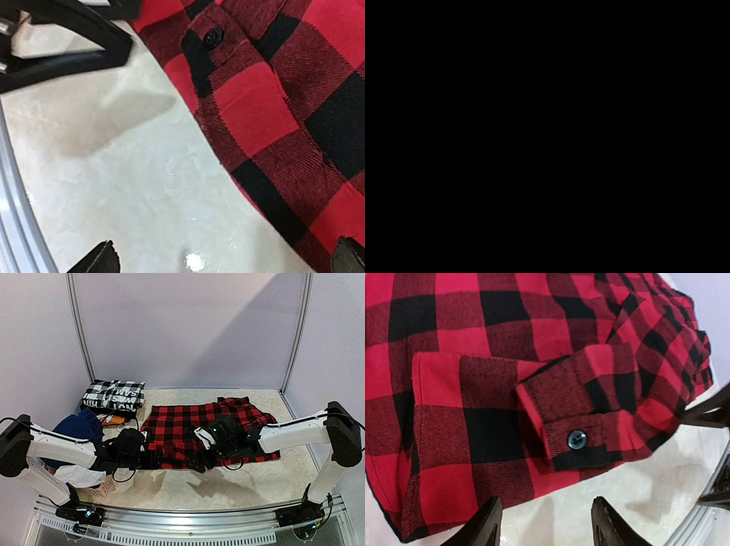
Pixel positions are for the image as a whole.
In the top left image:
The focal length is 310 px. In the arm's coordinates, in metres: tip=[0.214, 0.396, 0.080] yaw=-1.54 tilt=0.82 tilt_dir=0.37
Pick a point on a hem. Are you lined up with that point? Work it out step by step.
Hem: at (234, 142)
Where the gripper would land, going straight down: (269, 235)
Gap right in the picture ≈ -0.007 m
Gap up in the picture ≈ 0.047 m
Picture right, in the arm's axes = (cos(yaw), sin(yaw)) = (cos(-1.54), sin(-1.54)) = (0.031, -1.000)
Picture up, in the arm's axes = (-sin(yaw), cos(yaw)) = (1.000, 0.031)
Move = gap right × picture right + gap up × picture up = -0.007 × (0.031, -1.000) + 0.047 × (1.000, 0.031) = (0.047, 0.008) m
Target = tip + move = (0.214, 0.396) + (0.047, 0.008) = (0.261, 0.404) m
Distance to move = √(0.047² + 0.008²) = 0.048 m
Lined up (within 0.02 m)? 0.048 ≥ 0.02, so no
